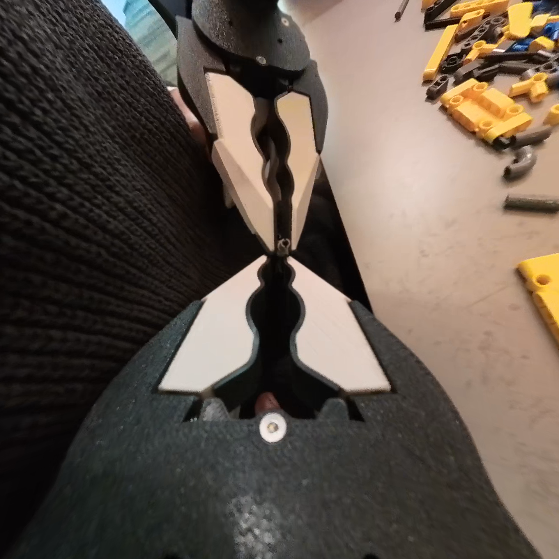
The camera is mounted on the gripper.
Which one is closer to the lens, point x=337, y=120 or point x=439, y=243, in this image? Point x=439, y=243.
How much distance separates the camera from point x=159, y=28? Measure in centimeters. 287.0 cm.
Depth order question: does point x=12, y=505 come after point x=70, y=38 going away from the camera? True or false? False.
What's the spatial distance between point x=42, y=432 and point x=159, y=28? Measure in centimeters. 441.6 cm.
